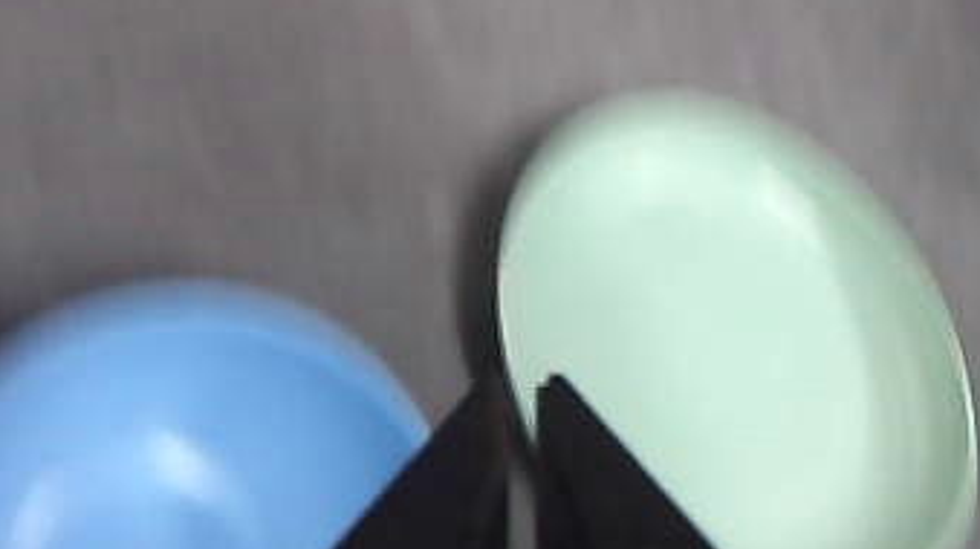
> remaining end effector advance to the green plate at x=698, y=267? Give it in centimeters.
I'd say 34.8 cm.
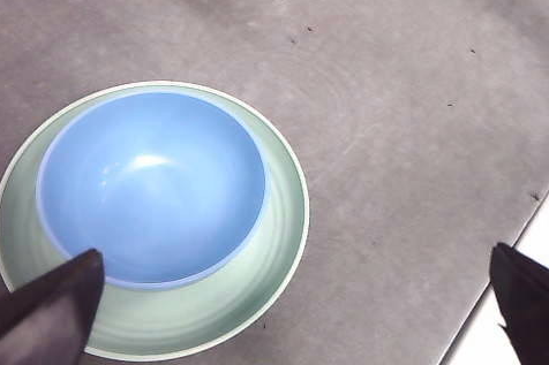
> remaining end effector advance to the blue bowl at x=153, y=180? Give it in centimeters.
I'd say 23.3 cm.
